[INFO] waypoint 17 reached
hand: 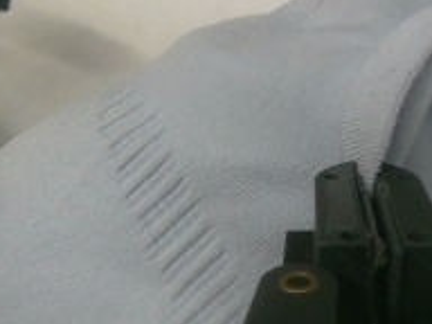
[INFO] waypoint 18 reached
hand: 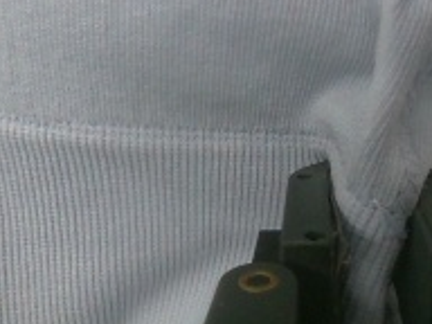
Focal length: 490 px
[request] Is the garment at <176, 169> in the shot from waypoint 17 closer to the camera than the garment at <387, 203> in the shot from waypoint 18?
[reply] No.
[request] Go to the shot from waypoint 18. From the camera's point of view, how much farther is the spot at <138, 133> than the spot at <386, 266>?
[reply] 4.1 cm.
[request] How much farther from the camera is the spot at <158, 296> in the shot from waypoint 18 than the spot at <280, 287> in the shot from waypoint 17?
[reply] 5.3 cm.
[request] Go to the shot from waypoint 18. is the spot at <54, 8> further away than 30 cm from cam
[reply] No.
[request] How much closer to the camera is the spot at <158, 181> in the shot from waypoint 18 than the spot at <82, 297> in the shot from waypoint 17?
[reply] 2.5 cm.
